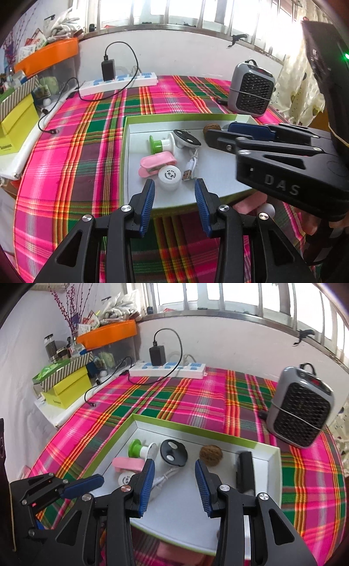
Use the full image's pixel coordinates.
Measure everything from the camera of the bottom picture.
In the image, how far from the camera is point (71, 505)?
5.47 inches

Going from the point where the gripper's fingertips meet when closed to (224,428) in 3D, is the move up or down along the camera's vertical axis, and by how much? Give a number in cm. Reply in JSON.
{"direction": "up", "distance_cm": 3.9}

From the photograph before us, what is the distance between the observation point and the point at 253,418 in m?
0.236

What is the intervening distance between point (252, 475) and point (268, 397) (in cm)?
25.8

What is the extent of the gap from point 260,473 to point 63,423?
46.6 cm

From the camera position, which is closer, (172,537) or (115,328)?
(172,537)

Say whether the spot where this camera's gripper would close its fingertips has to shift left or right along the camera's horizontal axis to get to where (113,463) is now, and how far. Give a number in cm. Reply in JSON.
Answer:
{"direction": "left", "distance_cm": 8.2}

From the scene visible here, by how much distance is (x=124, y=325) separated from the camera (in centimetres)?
37.3

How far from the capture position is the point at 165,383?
0.364 meters

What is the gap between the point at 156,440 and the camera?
21.9cm

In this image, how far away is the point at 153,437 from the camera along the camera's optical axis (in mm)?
223

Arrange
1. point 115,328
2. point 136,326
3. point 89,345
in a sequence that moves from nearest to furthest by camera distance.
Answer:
1. point 115,328
2. point 89,345
3. point 136,326

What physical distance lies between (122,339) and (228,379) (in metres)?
0.432

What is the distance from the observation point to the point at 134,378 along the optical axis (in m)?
0.412

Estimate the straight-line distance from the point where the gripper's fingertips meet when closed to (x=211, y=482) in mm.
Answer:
52

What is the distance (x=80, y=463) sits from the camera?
197 millimetres

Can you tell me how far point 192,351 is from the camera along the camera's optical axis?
460 millimetres

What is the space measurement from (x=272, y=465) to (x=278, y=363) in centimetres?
41.3

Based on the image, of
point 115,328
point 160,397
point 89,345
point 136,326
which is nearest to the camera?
point 160,397

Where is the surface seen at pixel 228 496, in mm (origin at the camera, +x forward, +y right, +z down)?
(68, 32, 40)

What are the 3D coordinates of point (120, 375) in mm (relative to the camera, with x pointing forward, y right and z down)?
(462, -206, -209)

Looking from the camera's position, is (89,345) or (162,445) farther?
(89,345)

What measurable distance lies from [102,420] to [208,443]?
22.8cm

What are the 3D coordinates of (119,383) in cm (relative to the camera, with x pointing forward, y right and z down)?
(40.0, -17.9, -14.9)

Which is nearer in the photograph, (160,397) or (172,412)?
(172,412)

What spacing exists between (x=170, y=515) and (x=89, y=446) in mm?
192

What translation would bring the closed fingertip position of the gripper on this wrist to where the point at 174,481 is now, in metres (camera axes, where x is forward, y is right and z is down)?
(0.039, 0.000, 0.033)
